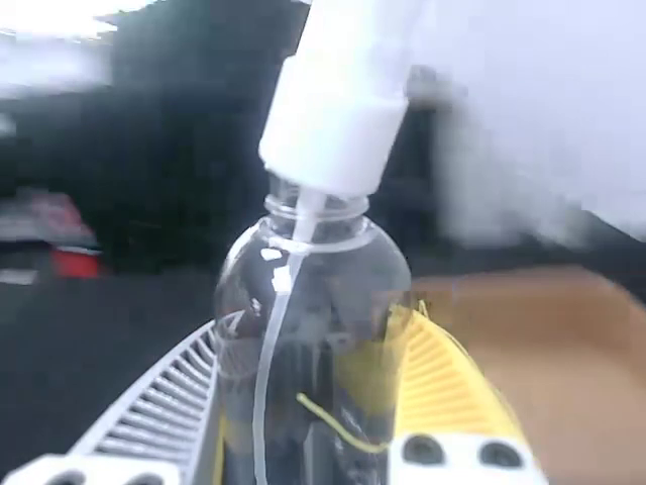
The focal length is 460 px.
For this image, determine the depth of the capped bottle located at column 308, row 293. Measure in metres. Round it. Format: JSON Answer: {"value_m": 0.09}
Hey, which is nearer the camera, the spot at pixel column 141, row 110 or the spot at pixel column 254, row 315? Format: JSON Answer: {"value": "spot at pixel column 254, row 315"}
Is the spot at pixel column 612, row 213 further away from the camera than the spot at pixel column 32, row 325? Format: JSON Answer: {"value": true}
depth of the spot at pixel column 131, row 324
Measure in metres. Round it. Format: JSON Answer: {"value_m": 0.42}
